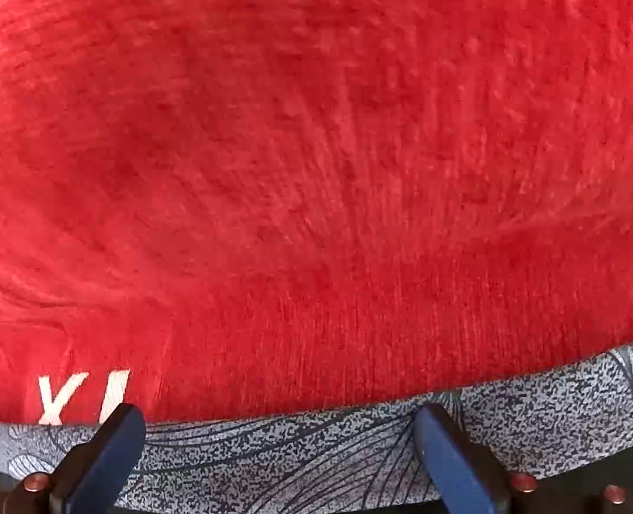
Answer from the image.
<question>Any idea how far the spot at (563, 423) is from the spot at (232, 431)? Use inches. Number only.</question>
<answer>4.7</answer>
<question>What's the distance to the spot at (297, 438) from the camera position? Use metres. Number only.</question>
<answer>0.107</answer>
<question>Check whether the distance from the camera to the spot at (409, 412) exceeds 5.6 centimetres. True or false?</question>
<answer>true</answer>
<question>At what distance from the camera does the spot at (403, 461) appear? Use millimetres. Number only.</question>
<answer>101</answer>
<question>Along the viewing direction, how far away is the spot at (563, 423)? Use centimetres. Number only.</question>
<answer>9.6</answer>
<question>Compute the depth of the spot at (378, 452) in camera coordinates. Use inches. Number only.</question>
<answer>4.1</answer>
